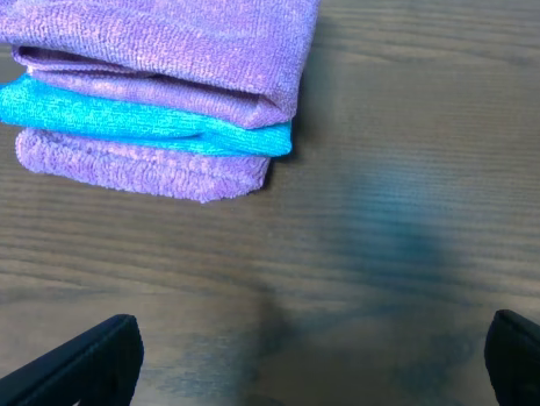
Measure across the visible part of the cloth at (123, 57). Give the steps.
True size ≈ 14.2 cm
Edge pixels: (15, 57), (306, 57)
Apparent size = 306 - 15 = 291 px
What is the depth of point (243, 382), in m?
0.17
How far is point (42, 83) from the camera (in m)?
0.20
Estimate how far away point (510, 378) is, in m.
0.08
